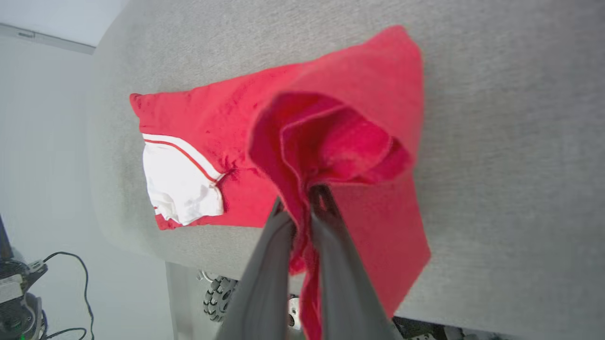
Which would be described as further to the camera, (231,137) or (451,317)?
(231,137)

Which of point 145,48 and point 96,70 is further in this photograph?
point 96,70

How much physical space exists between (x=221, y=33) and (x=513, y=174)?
11.17 inches

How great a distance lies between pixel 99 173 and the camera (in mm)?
482

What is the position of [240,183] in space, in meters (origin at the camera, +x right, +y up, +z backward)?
(-0.062, -0.016, -0.234)

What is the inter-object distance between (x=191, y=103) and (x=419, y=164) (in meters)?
0.236

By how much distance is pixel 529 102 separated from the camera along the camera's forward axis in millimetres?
124

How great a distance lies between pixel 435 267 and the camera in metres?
0.162

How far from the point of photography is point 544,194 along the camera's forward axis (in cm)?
12.6

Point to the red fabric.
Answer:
(331,142)

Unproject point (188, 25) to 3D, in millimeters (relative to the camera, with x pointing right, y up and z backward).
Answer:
(-140, 177, -283)

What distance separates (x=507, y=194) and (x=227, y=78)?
0.255 metres

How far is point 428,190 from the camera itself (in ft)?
0.514

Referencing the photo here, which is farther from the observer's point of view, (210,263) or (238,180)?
(210,263)

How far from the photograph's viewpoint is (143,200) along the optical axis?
371mm

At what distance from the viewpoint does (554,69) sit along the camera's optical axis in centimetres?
11.7

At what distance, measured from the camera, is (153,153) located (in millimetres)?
289

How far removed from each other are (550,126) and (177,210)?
1.099ft
